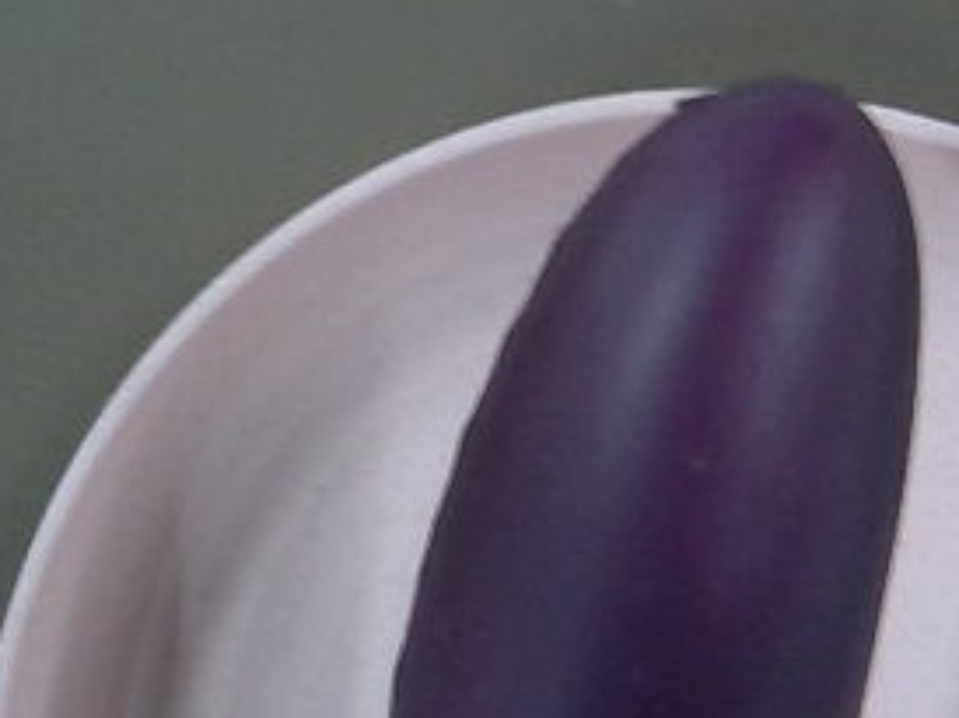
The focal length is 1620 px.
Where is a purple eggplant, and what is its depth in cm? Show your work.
Pixel: (631, 663)
Endpoints: (435, 523), (875, 608)
Size in pixels = sqrt((875 - 435)^2 + (608 - 523)^2) = 448 px
Real size ≈ 4.7 cm
Distance from the camera = focal length * real size / size in pixels = 1620 * 4.7 / 448 = 17.0 cm
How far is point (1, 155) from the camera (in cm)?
25.4
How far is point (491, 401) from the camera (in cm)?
18.1
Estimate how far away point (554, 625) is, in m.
0.160
